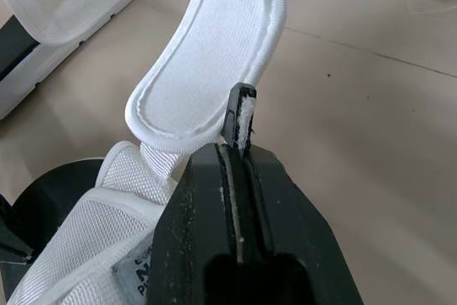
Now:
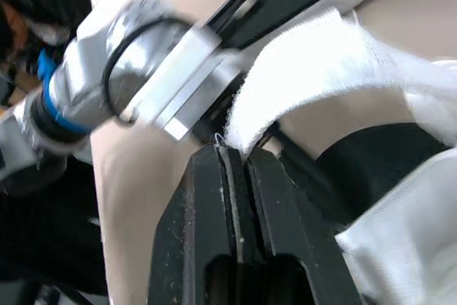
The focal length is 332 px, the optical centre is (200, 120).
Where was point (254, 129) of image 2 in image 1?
moved
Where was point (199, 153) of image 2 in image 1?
on the gripper
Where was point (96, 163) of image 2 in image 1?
out of view
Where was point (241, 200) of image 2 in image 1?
on the gripper
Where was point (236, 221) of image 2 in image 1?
on the gripper
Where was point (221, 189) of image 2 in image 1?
on the gripper
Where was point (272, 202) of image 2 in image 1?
on the gripper
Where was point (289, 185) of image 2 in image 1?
on the gripper
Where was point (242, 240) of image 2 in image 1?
on the gripper
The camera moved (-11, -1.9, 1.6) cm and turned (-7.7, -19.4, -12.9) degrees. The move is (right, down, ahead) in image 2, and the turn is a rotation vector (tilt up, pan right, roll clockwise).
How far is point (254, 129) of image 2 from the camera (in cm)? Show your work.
Match in image 1: it moved, so can't triangulate
Depth ~ 7.9 cm
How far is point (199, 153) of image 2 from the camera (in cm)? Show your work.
Match in image 1: it moves with the camera, so can't triangulate
Depth ~ 7.9 cm
